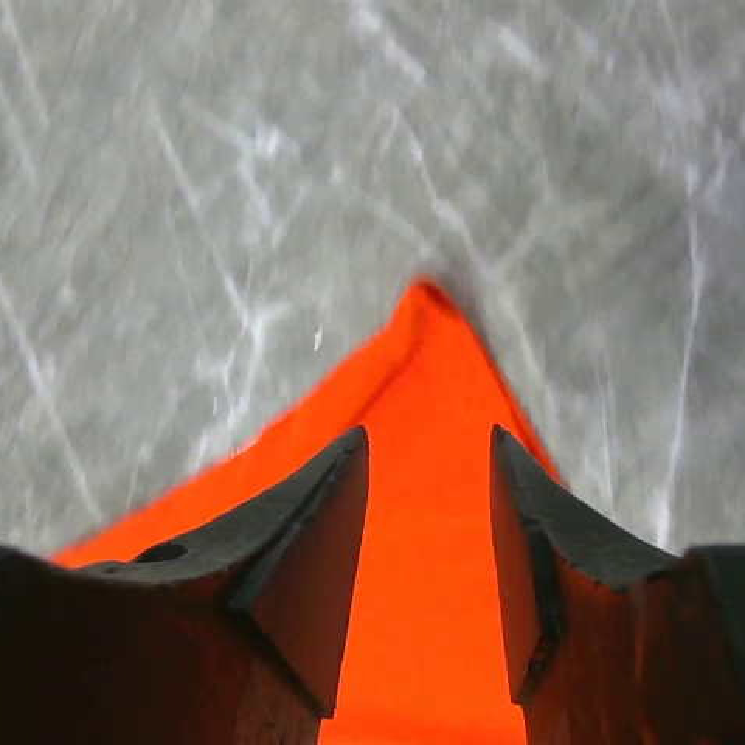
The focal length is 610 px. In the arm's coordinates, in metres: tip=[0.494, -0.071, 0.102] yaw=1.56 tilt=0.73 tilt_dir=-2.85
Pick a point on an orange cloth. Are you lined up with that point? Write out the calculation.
Orange cloth: pixel (424, 660)
Going straight down, the gripper lands at: (496, 379)
Offset right in the image ≈ -0.030 m
Offset up in the image ≈ -0.124 m
Image right, in the arm's axes = (cos(yaw), sin(yaw)) = (cos(1.56), sin(1.56)) = (0.011, 1.000)
Image up, in the arm's axes = (-sin(yaw), cos(yaw)) = (-1.000, 0.011)
Move = offset right × image right + offset up × image up = -0.030 × (0.011, 1.000) + (-0.124) × (-1.000, 0.011) = (0.124, -0.031) m
New position = tip + move = (0.494, -0.071) + (0.124, -0.031) = (0.618, -0.102) m
Length of the move = √(0.124² + (-0.031)²) = 0.128 m
Lined up (within 0.02 m)? 0.128 ≥ 0.02, so no
